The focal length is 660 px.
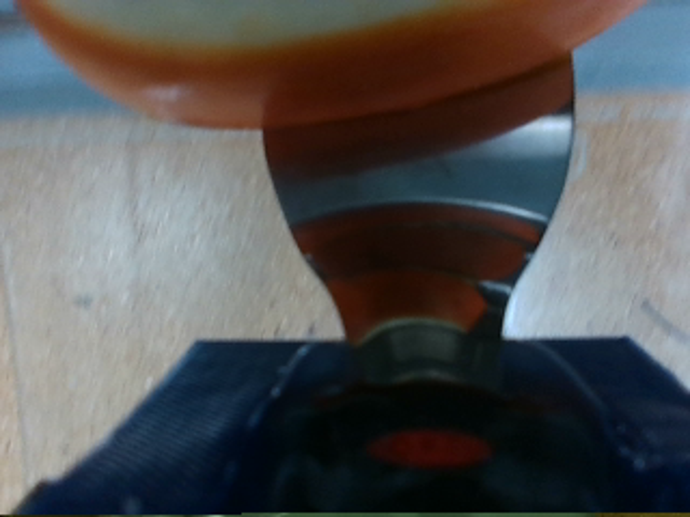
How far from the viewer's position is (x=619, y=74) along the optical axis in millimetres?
182

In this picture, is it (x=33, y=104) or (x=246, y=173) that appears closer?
(x=33, y=104)

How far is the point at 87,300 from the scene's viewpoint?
0.258m

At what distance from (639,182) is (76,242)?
8.47 inches

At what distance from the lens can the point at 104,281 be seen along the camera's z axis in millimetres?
257

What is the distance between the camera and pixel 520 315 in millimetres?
256

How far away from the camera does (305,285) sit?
0.256m

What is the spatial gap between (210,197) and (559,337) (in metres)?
0.145

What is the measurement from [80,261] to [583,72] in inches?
7.55

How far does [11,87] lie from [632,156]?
0.209 metres

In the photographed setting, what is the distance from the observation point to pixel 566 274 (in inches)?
9.99

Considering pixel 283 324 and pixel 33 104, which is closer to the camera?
pixel 33 104

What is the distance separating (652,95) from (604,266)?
8.4 centimetres

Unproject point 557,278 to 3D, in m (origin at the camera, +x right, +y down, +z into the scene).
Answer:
(0.077, 0.008, 0.254)

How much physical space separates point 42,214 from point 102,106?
0.289 ft

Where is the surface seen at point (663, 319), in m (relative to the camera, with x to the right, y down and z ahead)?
(0.118, 0.024, 0.255)

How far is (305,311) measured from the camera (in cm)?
25.7

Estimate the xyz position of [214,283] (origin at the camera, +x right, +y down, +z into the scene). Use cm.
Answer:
(-5.5, 1.0, 25.7)

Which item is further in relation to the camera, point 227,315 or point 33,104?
point 227,315

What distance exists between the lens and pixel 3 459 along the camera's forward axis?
267 millimetres

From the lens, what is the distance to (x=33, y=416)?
10.41 inches
